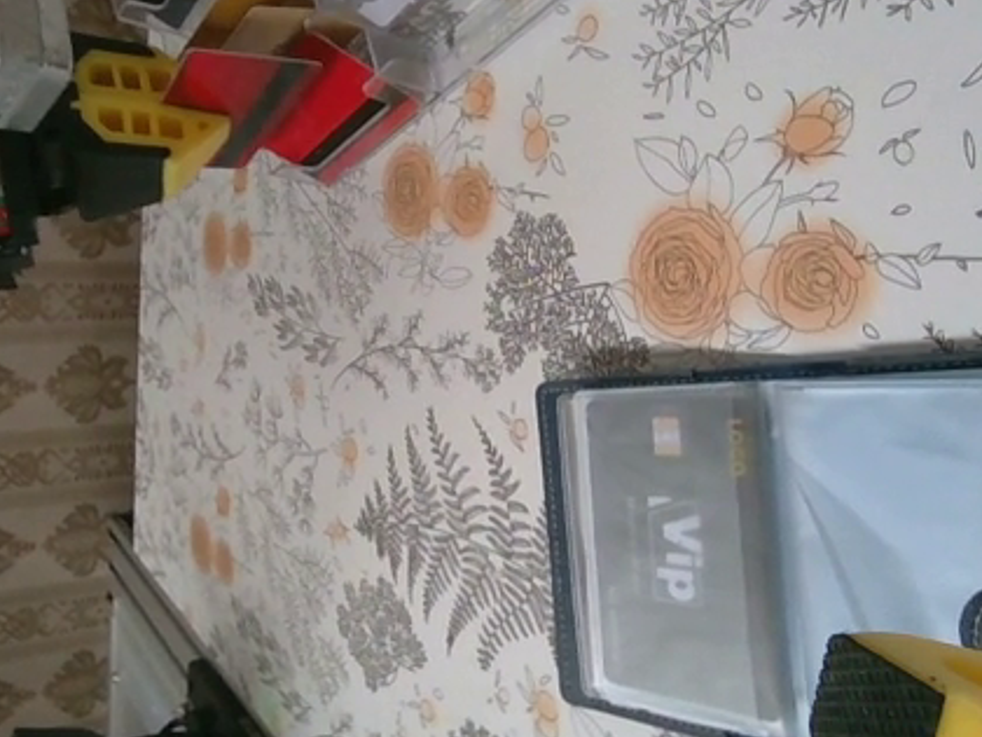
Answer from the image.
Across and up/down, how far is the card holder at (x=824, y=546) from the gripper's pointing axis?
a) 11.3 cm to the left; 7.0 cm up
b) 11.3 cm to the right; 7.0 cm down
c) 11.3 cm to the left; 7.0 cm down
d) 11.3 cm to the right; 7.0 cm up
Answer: b
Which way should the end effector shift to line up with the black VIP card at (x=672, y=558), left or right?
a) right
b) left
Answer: a
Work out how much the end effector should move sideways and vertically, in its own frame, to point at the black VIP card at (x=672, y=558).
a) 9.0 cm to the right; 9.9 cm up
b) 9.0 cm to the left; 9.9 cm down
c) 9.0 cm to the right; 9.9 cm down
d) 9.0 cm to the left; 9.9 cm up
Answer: c
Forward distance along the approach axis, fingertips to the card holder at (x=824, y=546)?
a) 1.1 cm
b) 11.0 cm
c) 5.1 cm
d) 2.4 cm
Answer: b
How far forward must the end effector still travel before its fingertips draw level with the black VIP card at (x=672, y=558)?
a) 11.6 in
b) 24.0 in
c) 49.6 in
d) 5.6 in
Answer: d
